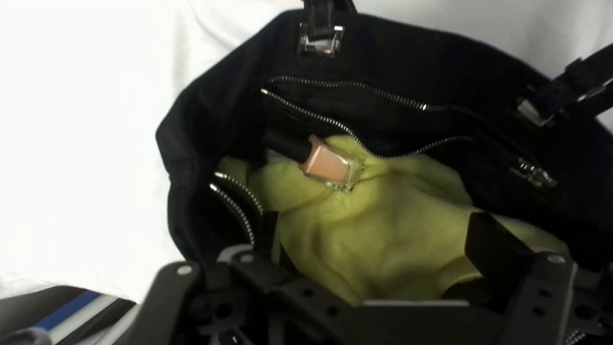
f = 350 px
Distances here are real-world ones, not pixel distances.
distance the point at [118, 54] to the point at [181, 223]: 23.5 cm
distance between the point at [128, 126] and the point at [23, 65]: 12.3 cm
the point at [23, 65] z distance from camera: 35.2 cm
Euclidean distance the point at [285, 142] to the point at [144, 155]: 17.6 cm
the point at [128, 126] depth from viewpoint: 34.9 cm
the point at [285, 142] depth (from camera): 26.3 cm
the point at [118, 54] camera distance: 32.2 cm
